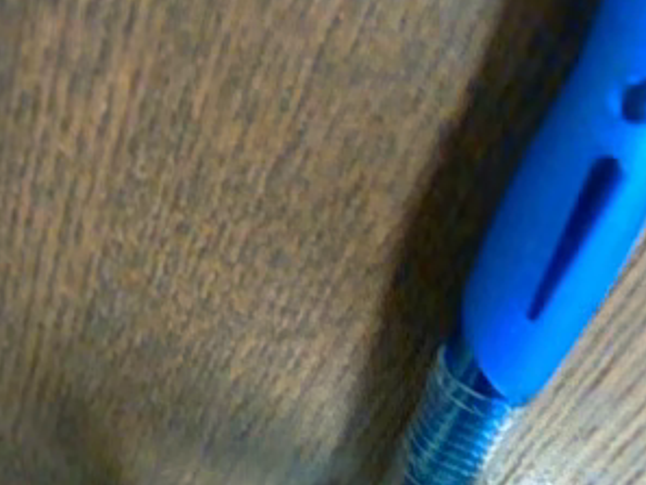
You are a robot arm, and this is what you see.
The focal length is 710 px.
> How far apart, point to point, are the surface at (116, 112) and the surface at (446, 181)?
roughly 1.3 in
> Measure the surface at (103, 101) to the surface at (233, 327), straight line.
roughly 1.1 in
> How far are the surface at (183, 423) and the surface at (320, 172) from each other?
roughly 1.5 in
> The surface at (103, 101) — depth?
roughly 2.5 in
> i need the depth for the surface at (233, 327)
roughly 3.1 in
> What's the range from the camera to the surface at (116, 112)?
roughly 2.6 in
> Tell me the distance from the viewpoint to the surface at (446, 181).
roughly 2.8 in
